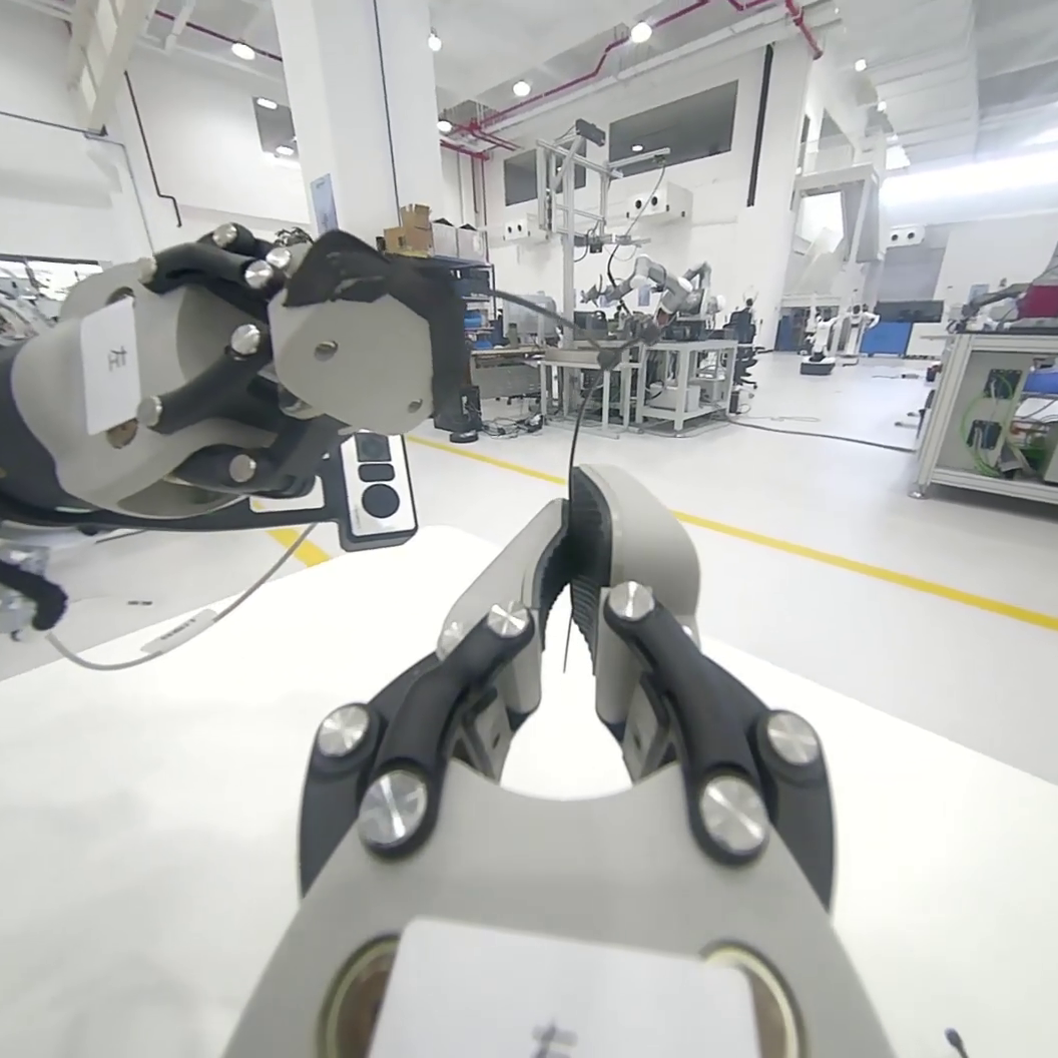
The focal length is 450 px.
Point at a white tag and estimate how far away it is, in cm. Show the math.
Location: (469, 990)
Endpoints: (388, 988), (748, 988)
Size in the image = 748 − 388 = 360 px
Real size ≈ 3.4 cm
Depth = focal length × real size ÷ size in the image = 450 × 3.4 ÷ 360 = 4.2 cm
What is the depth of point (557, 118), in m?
6.203
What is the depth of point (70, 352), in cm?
13.4
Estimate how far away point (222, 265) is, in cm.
12.6
